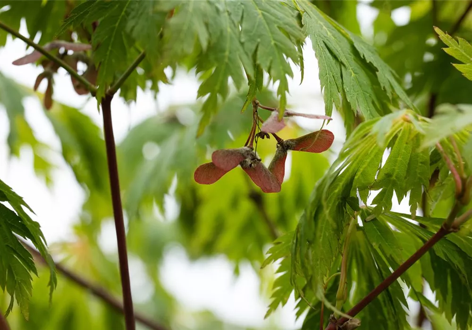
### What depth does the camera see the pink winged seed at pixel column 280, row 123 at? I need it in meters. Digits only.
0.302

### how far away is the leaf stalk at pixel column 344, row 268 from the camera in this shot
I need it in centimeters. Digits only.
32.6

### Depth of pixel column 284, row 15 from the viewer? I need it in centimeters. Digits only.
30.5

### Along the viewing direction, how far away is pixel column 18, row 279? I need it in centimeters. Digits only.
32.5

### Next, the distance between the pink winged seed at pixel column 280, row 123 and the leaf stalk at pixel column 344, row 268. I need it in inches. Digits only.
2.8

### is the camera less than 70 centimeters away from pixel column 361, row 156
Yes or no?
Yes

